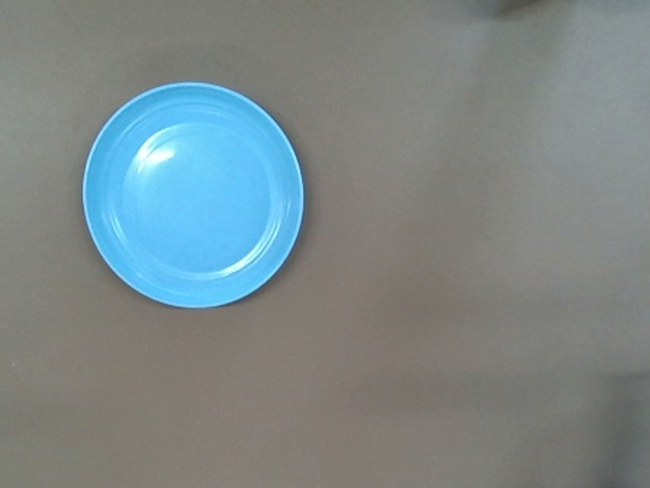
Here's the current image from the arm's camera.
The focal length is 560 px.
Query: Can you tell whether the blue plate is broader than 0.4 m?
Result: Nope
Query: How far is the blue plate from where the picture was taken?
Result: 0.519 m.
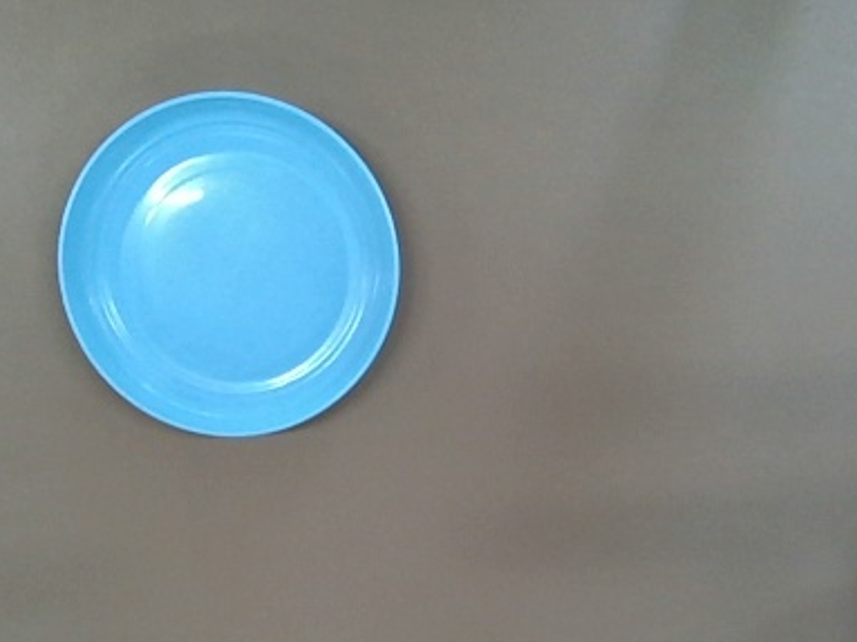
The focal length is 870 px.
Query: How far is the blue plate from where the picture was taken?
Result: 0.514 m.
